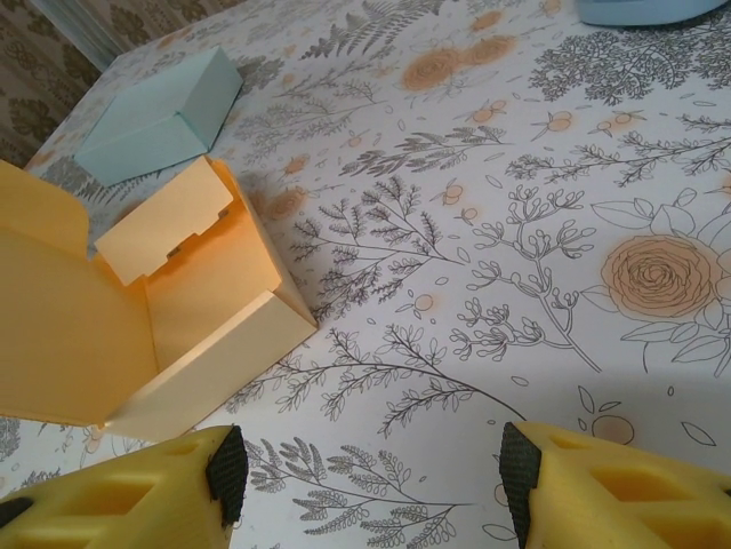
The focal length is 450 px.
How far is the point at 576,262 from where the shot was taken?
0.192m

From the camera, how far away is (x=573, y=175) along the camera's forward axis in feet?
0.713

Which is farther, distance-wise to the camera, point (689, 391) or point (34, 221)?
point (34, 221)

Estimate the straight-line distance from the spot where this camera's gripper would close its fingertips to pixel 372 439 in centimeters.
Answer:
10.1

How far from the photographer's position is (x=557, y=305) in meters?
0.185

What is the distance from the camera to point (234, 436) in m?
0.088

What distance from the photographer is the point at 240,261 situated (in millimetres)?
289

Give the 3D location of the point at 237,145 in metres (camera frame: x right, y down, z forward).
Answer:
(-0.114, -0.111, 0.386)

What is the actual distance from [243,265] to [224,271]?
0.016 m

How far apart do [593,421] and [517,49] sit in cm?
24.1

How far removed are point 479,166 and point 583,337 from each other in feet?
0.378

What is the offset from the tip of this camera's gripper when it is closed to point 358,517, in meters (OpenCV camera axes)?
(-0.005, 0.060, 0.080)

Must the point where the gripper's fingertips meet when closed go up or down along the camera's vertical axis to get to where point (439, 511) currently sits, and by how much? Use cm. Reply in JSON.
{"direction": "down", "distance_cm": 5.1}

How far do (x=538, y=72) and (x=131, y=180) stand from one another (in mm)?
385

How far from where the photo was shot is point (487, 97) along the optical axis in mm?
277

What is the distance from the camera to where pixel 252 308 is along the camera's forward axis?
0.660 feet

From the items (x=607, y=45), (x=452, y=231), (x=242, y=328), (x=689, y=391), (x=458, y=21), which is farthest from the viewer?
(x=458, y=21)

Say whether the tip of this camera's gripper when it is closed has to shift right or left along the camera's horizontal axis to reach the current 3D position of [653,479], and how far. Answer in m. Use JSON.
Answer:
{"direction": "right", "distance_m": 0.043}

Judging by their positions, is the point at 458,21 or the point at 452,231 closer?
the point at 452,231

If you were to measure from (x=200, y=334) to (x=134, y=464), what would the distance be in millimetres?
206

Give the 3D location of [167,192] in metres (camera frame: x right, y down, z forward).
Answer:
(-0.134, -0.054, 0.295)

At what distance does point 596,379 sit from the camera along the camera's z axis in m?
0.163

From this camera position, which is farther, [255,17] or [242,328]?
[255,17]

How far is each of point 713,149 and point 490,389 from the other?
144 mm

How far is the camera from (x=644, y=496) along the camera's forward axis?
0.231 ft

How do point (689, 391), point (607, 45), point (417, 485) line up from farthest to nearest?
point (607, 45), point (417, 485), point (689, 391)

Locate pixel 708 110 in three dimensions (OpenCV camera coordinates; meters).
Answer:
(0.158, -0.076, 0.204)
